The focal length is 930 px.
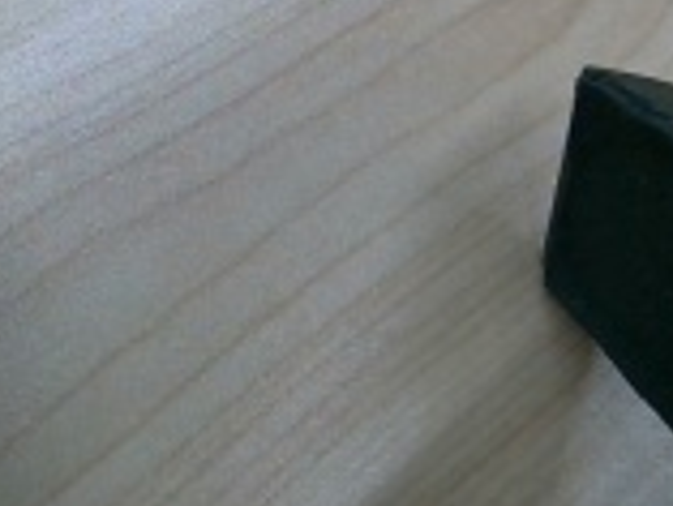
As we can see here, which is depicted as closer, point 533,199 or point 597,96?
point 597,96

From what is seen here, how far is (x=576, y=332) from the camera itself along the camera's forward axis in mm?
109

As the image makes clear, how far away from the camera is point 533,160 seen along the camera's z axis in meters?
0.114

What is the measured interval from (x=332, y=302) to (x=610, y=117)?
0.034 metres

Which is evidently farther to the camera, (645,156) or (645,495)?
(645,495)

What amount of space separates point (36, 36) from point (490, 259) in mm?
58

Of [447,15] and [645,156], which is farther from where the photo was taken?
[447,15]

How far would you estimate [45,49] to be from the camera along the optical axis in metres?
0.106

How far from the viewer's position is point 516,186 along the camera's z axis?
11.3 centimetres

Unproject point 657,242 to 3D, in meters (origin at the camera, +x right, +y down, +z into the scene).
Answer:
(0.025, -0.001, 0.083)

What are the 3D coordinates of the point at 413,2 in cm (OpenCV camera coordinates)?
(0.9, -3.1, 11.8)

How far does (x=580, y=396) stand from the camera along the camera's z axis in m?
0.106

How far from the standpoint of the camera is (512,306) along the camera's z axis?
10.8 cm

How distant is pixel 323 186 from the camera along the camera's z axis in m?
0.108

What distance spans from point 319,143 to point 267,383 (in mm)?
28

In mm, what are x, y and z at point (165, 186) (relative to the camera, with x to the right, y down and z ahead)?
(-19, -7, 104)

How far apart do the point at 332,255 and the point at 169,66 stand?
0.096ft

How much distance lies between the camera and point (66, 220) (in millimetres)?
100

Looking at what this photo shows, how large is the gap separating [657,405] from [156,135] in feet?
0.185

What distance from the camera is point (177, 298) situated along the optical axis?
3.95 inches
